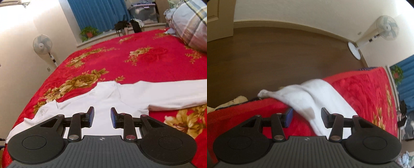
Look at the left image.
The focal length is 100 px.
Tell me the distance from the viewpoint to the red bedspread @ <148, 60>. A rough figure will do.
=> 0.49 metres
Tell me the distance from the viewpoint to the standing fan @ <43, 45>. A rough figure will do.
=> 1.49 metres
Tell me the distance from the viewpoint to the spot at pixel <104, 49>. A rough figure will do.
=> 0.96 metres
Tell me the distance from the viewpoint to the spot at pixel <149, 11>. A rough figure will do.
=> 1.31 metres
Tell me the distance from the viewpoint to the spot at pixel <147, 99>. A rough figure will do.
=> 0.28 metres
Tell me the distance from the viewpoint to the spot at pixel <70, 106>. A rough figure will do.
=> 0.39 metres
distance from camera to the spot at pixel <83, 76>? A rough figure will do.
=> 0.58 metres
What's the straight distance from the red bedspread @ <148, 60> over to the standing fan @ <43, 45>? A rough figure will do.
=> 1.84 metres
